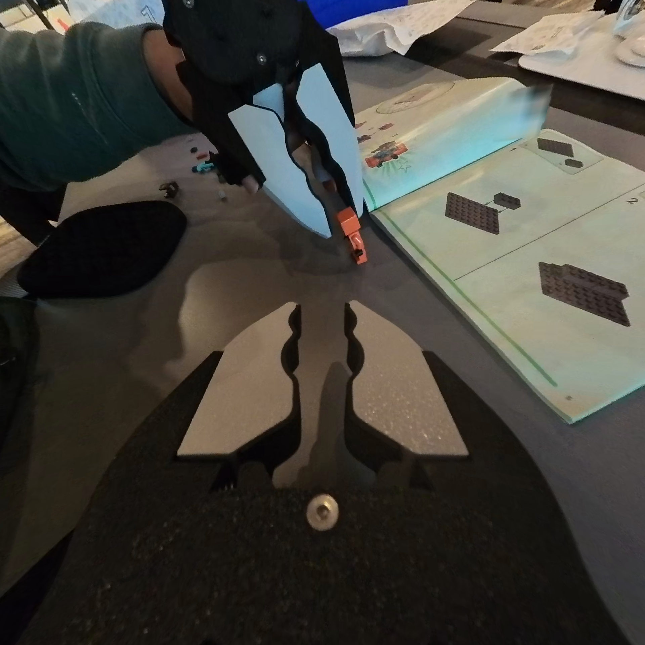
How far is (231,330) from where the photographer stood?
210 millimetres

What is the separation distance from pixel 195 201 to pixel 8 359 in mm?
229

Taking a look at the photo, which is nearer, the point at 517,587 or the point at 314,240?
the point at 517,587

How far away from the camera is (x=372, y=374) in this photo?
8.5 centimetres

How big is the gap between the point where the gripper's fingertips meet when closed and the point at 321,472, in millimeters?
89

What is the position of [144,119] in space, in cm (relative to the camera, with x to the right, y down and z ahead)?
(-15.2, -17.3, 23.1)

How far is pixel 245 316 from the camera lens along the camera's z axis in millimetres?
214

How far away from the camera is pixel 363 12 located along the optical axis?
49.1 cm

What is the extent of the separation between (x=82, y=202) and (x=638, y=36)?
0.701 meters

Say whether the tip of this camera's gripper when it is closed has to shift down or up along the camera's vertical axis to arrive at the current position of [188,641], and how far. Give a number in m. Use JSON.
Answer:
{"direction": "down", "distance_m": 0.052}

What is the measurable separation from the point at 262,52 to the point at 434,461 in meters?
0.218

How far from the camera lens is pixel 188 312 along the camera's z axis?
23.0 cm

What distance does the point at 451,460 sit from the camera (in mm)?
62

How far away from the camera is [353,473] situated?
0.142 m

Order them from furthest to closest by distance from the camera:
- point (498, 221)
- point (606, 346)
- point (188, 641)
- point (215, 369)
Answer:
1. point (498, 221)
2. point (606, 346)
3. point (215, 369)
4. point (188, 641)

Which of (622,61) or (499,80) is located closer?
(499,80)

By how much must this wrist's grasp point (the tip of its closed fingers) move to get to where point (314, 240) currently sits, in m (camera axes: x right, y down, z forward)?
(-0.007, -0.065, 0.098)

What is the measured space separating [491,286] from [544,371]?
0.060 m

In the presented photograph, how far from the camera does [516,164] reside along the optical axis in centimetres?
22.8

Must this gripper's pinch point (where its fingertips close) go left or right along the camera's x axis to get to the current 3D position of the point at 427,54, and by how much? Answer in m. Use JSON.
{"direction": "right", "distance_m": 0.154}

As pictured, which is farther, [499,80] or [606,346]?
[499,80]

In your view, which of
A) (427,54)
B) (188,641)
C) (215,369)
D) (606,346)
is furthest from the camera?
(427,54)

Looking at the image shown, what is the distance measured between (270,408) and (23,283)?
1.213 feet

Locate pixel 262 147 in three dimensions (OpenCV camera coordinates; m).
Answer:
(-0.037, -0.108, 0.167)

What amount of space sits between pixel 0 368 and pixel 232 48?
0.286 metres

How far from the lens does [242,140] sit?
0.536 feet

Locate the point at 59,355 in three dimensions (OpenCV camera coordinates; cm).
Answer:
(-23.0, 2.9, 23.7)
